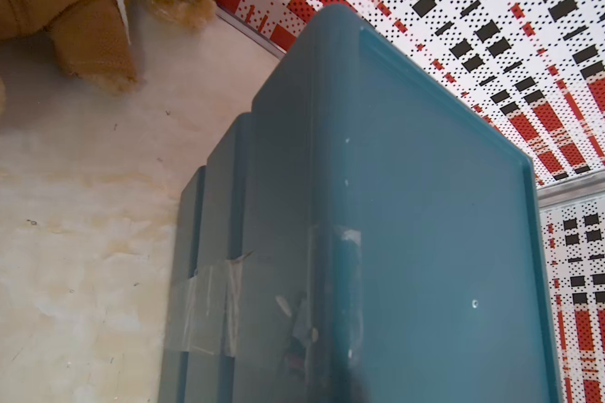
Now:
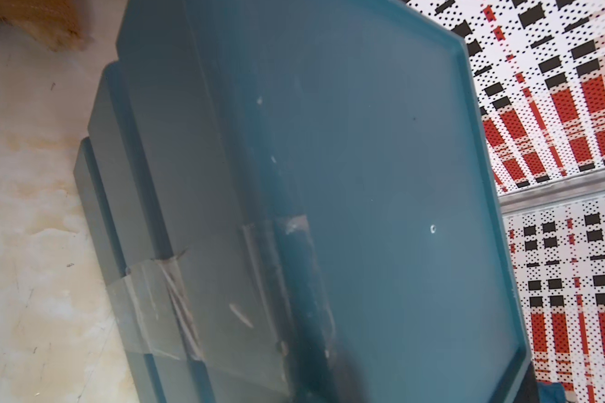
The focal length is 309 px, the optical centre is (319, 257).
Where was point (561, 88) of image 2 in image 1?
[599, 76]
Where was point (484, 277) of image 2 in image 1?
[521, 284]
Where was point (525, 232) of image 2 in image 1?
[565, 226]
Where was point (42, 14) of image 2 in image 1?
[106, 66]
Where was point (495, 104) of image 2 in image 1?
[527, 99]
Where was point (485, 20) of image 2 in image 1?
[513, 17]
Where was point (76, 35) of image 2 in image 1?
[133, 80]
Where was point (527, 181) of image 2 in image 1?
[565, 173]
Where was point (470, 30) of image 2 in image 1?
[498, 29]
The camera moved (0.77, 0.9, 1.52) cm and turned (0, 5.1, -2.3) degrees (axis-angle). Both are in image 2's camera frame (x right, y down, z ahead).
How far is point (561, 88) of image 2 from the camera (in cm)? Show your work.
Match in image 1: (599, 76)
Lens distortion: small, but non-square pixels can throw off triangulation
Depth ≈ 42.5 cm
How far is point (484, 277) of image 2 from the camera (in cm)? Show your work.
Match in image 1: (521, 284)
Lens distortion: small
With the camera's turn undone = (521, 284) rotated by (0, -5.1, 2.3) degrees = (483, 290)
Disparity in y = 290 − 277 = 13 px
Pixels from centre = 290 − 257 = 33 px
Depth = (focal length × move down − pixels from centre × move ahead) / disparity = (309 × 0.9 − 33 × 1.52) / 13 = (278.1 − 50.16) / 13 = 227.94 / 13 = 17.5 cm
